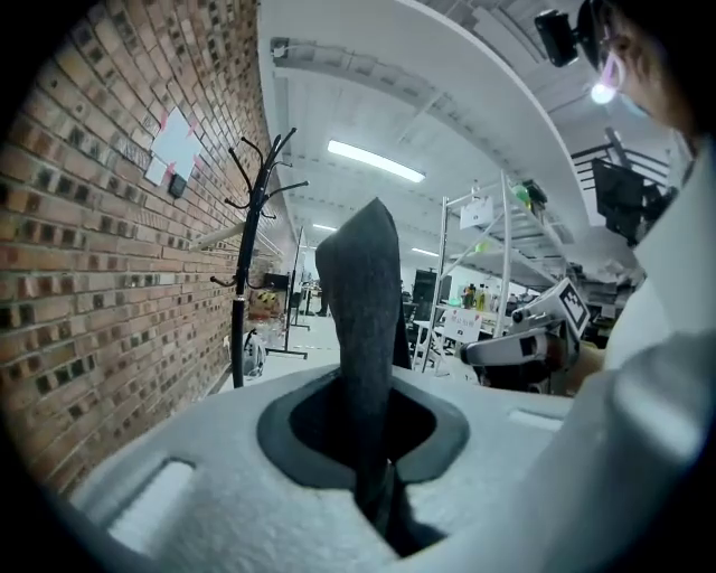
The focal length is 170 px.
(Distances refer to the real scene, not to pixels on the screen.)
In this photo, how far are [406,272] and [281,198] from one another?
139.85 inches

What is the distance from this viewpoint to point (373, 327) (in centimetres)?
8.0

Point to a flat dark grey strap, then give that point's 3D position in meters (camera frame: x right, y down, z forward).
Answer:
(363,313), at (0.002, 0.014, 0.081)

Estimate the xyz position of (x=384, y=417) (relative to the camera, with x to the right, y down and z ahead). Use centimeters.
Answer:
(1.4, 7.4, 7.8)

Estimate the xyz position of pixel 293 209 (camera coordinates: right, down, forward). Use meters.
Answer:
(-1.616, -1.887, 3.896)

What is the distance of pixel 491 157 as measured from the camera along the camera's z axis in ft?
4.297

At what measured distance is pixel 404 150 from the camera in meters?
1.803

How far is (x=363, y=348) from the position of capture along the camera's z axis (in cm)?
7.9

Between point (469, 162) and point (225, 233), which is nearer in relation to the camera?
point (225, 233)

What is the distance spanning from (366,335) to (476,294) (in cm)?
141.1

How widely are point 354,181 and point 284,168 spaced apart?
120.1cm

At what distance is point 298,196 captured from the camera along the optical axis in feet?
11.258

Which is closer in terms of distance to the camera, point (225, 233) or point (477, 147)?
point (225, 233)

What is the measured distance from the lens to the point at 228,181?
0.908 metres

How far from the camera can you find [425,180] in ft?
7.736

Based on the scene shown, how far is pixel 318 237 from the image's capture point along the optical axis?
4.506 m

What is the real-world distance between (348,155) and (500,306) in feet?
6.342
